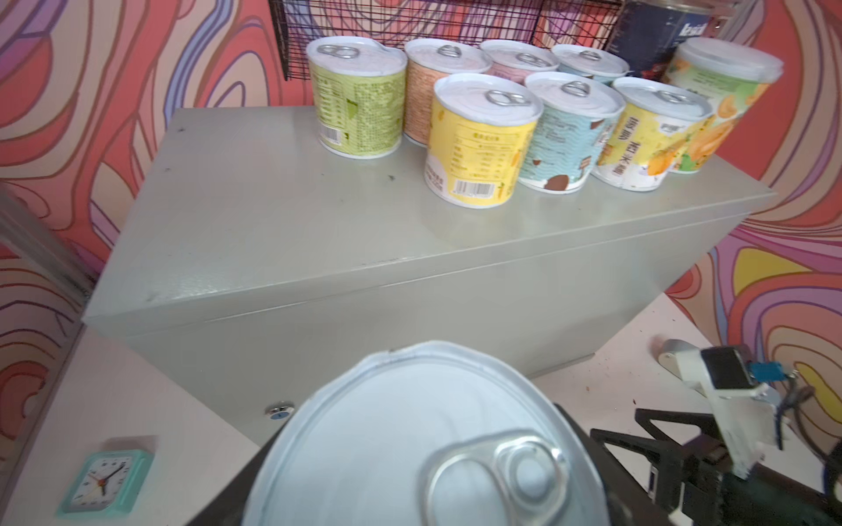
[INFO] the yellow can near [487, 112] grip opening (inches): 2.6
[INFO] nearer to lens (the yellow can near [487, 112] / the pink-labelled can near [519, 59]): yellow can
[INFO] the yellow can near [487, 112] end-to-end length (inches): 3.8
